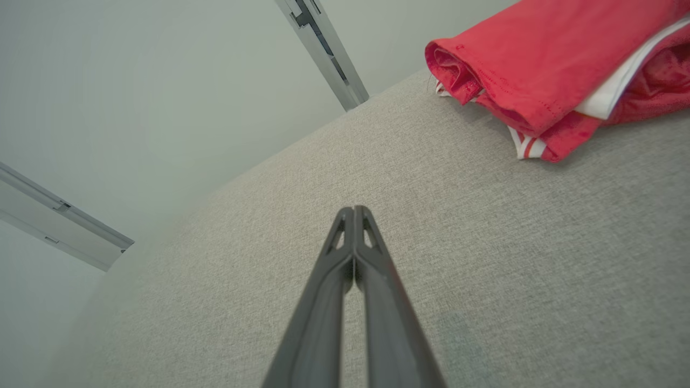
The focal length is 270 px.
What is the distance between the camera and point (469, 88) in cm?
22.3

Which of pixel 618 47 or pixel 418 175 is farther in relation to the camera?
pixel 418 175

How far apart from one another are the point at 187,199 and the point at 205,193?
7.0 cm

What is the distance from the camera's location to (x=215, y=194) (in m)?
0.48

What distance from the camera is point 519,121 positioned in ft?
0.59

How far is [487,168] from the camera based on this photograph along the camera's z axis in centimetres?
20.2

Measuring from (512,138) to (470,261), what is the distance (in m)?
0.11

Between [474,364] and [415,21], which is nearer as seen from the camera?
[474,364]

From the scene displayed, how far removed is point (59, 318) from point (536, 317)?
1141 mm

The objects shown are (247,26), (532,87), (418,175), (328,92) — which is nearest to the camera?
(532,87)

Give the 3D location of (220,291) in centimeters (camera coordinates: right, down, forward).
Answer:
(-12.6, 10.3, 27.2)

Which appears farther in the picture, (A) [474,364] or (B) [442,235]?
(B) [442,235]

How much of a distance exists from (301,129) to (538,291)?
0.72 metres

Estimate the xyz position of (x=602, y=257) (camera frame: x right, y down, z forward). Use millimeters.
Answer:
(136, 35, 134)

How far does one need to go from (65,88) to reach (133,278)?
60.3 cm

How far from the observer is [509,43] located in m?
0.21

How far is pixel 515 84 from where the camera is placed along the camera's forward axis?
0.613 ft

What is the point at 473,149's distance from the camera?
220 mm

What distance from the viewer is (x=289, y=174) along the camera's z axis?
14.32 inches

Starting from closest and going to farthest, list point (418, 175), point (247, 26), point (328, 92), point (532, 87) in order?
point (532, 87) < point (418, 175) < point (247, 26) < point (328, 92)

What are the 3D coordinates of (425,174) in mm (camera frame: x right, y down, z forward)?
(70, -15, 229)

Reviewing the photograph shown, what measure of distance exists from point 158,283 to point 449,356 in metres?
0.38

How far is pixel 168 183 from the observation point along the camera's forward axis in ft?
2.86
